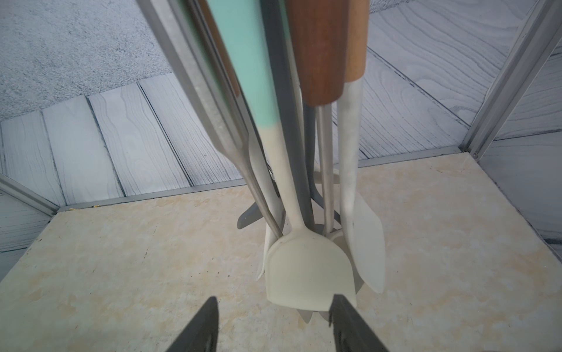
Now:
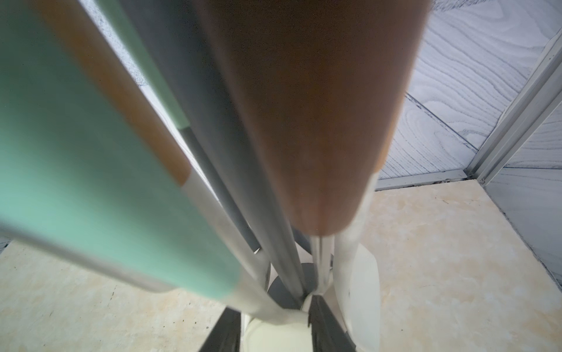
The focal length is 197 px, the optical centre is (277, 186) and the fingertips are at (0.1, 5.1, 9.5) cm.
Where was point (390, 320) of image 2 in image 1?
[387, 264]
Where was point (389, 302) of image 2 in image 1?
[386, 251]
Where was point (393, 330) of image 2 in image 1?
[390, 272]
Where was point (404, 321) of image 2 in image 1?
[399, 265]
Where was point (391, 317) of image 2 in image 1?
[388, 262]
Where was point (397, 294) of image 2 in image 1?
[393, 245]
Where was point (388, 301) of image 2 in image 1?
[386, 250]
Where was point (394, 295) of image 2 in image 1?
[391, 245]
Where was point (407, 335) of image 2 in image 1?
[402, 275]
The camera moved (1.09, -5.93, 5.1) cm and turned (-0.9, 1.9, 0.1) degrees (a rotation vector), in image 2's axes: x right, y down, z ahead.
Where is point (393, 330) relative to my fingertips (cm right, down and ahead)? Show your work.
Match in image 1: (390, 272)
Lens distortion: small
Corrected for the turn = (390, 272) rotated by (0.9, -1.9, -0.1) degrees = (381, 267)
Disparity in y = 267 - 330 = -63 px
Pixels from centre = 267 - 186 = 81 px
Depth = (focal length · move down - pixels from centre · move ahead) / disparity = (197 · (-5.93) - 81 · 5.1) / (-63) = (-1168.21 - 413.1) / (-63) = -1581.31 / (-63) = 25.1 cm
Right of the camera ≈ 14.9 cm
Down from the camera ≈ 17.1 cm
Offset = (right, down, depth) - fingertips = (14.9, 17.1, 25.1) - (0.1, 5.1, 9.5) = (14.8, 12.0, 15.6) cm
Between the fingers? no
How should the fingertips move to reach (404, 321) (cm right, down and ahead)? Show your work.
Match in image 1: (399, 265)
Lens distortion: small
Corrected for the turn = (399, 265) rotated by (0.9, -1.9, -0.1) degrees = (390, 260)
Disparity in y = 260 - 321 = -61 px
Pixels from centre = 260 - 186 = 74 px
Depth = (focal length · move down - pixels from centre · move ahead) / disparity = (197 · (-5.93) - 74 · 5.1) / (-61) = (-1168.21 - 377.4) / (-61) = -1545.61 / (-61) = 25.3 cm
Right of the camera ≈ 16.3 cm
Down from the camera ≈ 16.1 cm
Offset = (right, down, depth) - fingertips = (16.3, 16.1, 25.3) - (0.1, 5.1, 9.5) = (16.2, 11.0, 15.8) cm
Between the fingers? no
